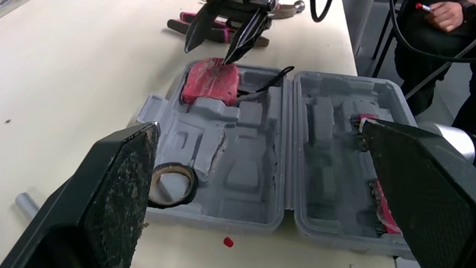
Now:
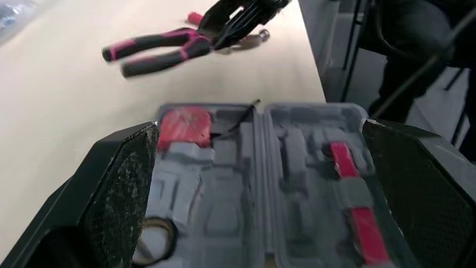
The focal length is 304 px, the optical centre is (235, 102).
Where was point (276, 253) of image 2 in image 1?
[295, 210]
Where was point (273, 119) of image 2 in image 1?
[303, 86]
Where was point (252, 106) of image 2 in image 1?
[282, 73]
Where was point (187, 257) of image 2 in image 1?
[206, 205]
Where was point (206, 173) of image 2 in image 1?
[229, 131]
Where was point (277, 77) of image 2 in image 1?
[309, 48]
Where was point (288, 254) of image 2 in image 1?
[307, 214]
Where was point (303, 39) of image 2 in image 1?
[339, 16]
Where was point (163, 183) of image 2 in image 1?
[186, 135]
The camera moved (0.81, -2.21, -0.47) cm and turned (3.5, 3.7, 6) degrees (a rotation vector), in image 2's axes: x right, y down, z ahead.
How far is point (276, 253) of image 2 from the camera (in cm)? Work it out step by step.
Same point in image 1: (295, 210)
Lens distortion: small
Corrected for the turn = (295, 210) rotated by (-3.5, -3.7, -6) degrees = (288, 224)
Disparity in y = 224 - 253 = -29 px
Pixels from centre = 224 - 102 = 122 px
Depth = (focal length · move down - pixels from centre · move ahead) / disparity = (304 · (-2.21) - 122 · (-0.47)) / (-29) = (-671.84 - (-57.34)) / (-29) = -614.5 / (-29) = 21.2 cm
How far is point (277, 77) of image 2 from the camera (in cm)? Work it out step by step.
Same point in image 1: (309, 48)
Lens distortion: small
Corrected for the turn = (309, 48) rotated by (-3.5, -3.7, -6) degrees = (283, 61)
Disparity in y = 61 - 77 = -16 px
Pixels from centre = 61 - 102 = -41 px
Depth = (focal length · move down - pixels from centre · move ahead) / disparity = (304 · (-2.21) - (-41) · (-0.47)) / (-16) = (-671.84 - 19.27) / (-16) = -691.11 / (-16) = 43.2 cm
